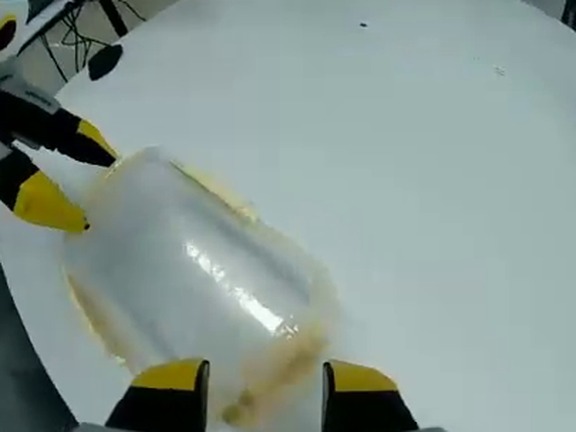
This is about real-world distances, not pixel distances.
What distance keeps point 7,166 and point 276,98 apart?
265 mm

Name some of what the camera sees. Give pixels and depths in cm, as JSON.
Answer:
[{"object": "white round table", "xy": [443, 138], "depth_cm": 25.7}]

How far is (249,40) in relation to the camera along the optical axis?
1.269 feet

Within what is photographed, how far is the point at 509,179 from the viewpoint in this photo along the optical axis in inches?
8.94

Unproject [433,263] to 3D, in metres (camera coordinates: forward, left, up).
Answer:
(0.204, -0.109, -0.035)

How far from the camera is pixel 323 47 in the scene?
1.157 ft

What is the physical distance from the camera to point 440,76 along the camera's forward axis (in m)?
0.304

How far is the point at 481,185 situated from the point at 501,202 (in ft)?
0.081

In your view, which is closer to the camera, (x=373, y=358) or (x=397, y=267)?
(x=373, y=358)

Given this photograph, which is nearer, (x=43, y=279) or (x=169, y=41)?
(x=43, y=279)

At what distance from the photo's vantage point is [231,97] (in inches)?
12.70

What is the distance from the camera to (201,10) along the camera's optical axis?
0.493 meters

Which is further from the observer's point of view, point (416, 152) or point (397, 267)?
point (416, 152)

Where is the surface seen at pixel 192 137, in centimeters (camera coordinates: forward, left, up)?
(29.8, 10.0, 8.4)

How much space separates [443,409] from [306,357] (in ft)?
0.350

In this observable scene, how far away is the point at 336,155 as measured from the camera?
262 millimetres

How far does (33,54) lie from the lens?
2.560 metres

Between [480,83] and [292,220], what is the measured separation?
0.301m
